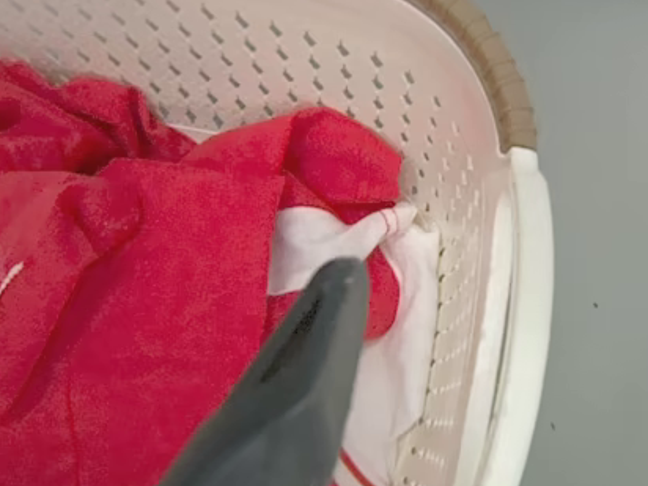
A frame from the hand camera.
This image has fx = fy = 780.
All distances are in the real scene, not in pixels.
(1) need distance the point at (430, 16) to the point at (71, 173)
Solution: Somewhere around 15.4 centimeters.
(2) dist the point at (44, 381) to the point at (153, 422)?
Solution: roughly 4.0 centimeters
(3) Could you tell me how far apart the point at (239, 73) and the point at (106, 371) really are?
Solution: 12.7 centimeters or so.
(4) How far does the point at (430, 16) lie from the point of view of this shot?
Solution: 24.1 centimeters from the camera.
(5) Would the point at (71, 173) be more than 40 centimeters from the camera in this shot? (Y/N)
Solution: N
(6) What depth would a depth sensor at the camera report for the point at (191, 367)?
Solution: It's about 30.9 centimeters away.
